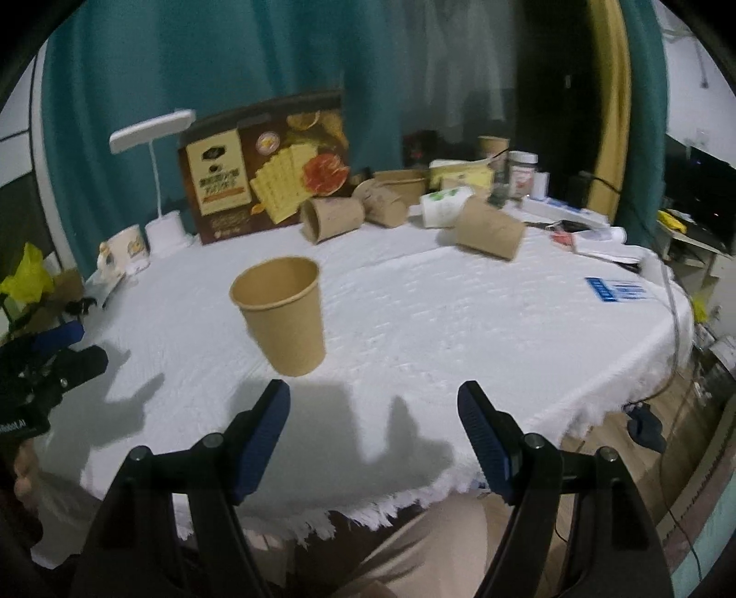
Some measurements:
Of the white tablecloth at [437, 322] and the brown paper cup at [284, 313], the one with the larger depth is the white tablecloth.
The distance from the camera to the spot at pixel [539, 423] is 17.4 cm.
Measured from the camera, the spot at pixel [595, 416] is 20.3 cm away.
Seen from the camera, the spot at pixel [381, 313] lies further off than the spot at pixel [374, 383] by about 6.9 cm.
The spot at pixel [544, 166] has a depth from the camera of 91.3 cm.
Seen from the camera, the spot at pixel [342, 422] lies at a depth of 19.2 cm.
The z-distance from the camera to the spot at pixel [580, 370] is 19.7 cm.
